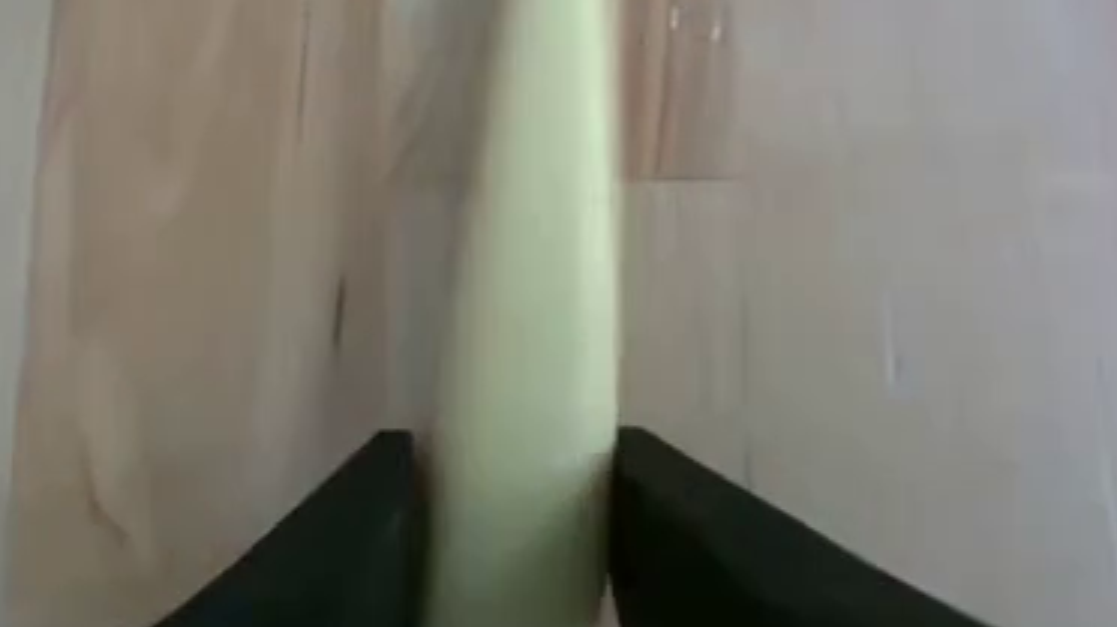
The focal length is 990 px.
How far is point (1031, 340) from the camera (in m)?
0.095
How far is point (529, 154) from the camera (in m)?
0.099
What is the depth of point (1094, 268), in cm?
9.7
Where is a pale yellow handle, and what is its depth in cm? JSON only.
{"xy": [526, 391], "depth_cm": 9.5}
